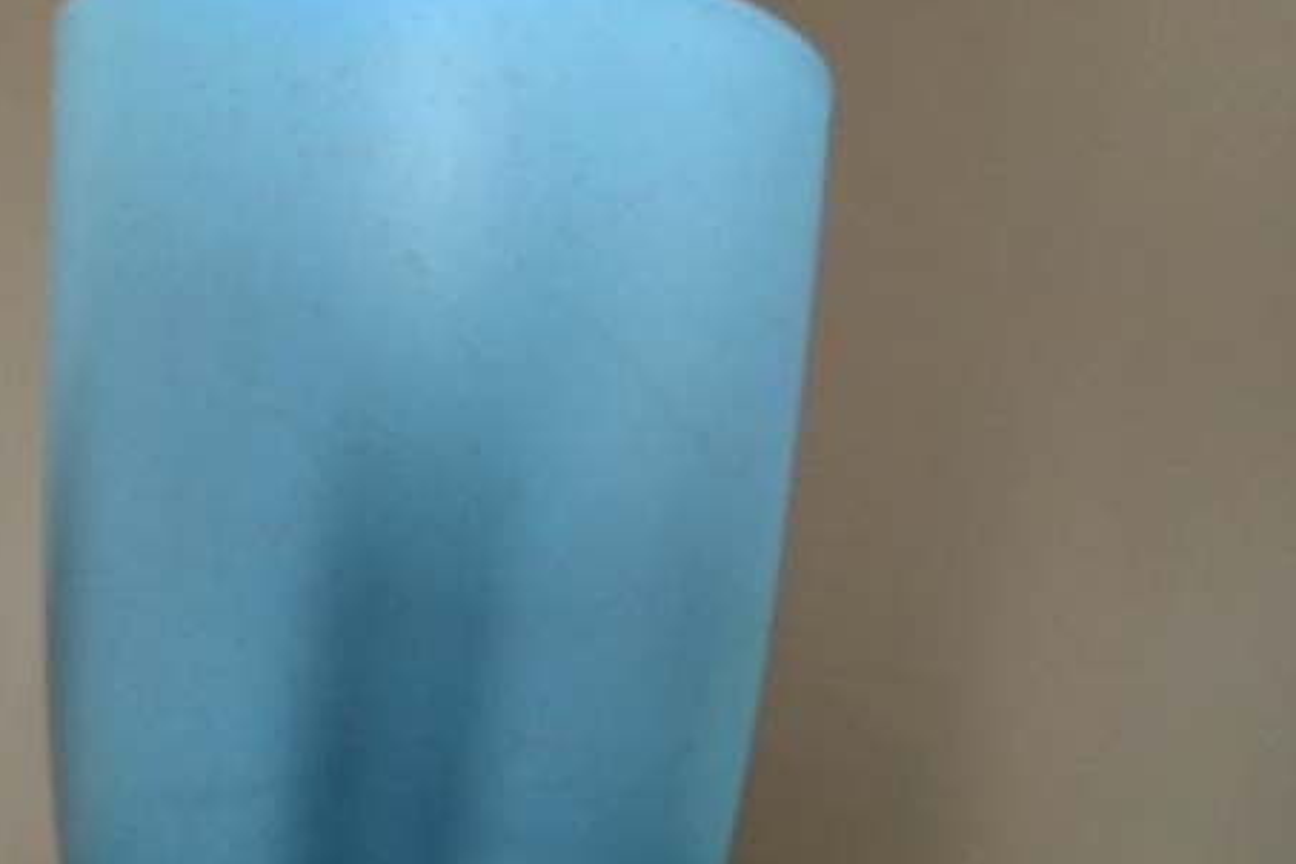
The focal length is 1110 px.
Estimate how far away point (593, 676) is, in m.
0.085
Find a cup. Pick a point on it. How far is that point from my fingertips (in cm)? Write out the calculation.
Where the fingertips would meet: pixel (420, 817), depth ≈ 16.4 cm
Cup: pixel (439, 530), depth ≈ 8.0 cm
Ahead = object depth − fingertip depth = 8.0 − 16.4 = -8.4 cm
Right of the fingertips ≈ 0.7 cm
Down from the fingertips ≈ -5.3 cm
Distance = √(ahead² + right² + down²) = √((-8.4)² + 0.7² + (-5.3)²) = 10.0 cm
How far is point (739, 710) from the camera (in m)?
0.099
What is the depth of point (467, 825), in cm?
8.3
